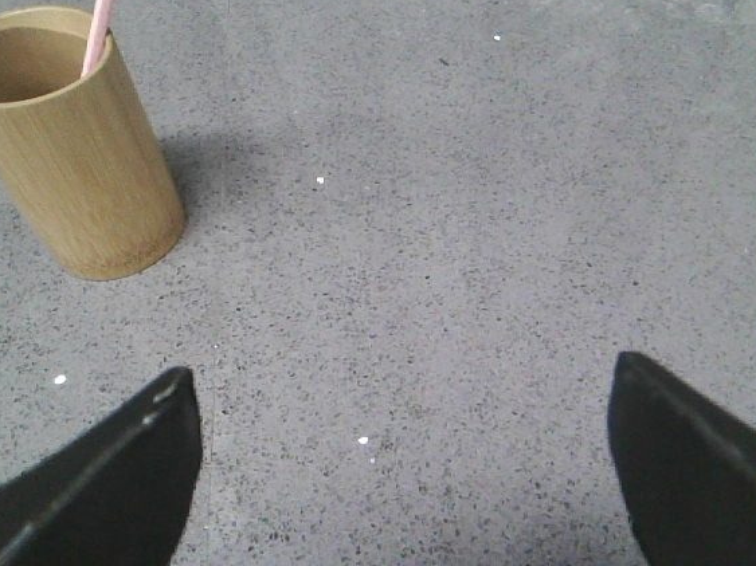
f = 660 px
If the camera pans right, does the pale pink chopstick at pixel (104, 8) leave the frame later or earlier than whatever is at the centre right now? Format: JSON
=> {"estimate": "earlier"}
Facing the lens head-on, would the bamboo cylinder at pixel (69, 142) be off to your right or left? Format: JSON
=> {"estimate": "right"}
